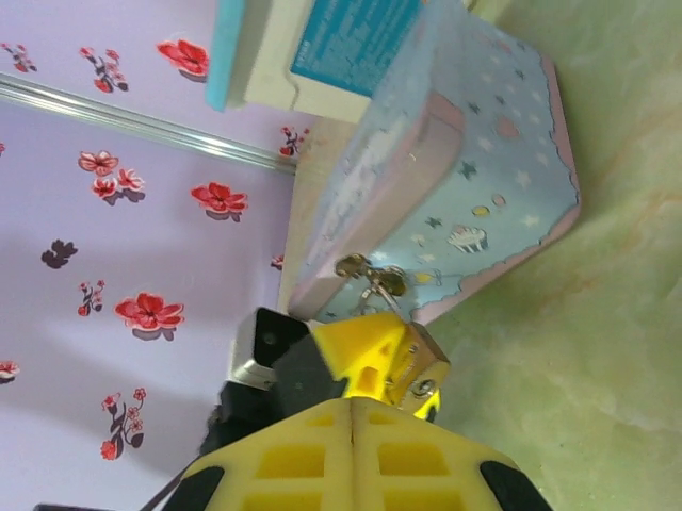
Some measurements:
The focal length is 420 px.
(1) Give me the range from the camera to the brass padlock at pixel x=424, y=362. Report lengths in mm. Reply in plain English.
Solution: 161 millimeters or so.
(2) Give me the range from the camera to point x=236, y=406. Report lengths in mm. Reply in plain English.
Solution: 193 millimeters or so.
(3) Give me the range from the camera to point x=513, y=343. Report lengths in mm. Reply in plain English.
Solution: 214 millimeters or so.
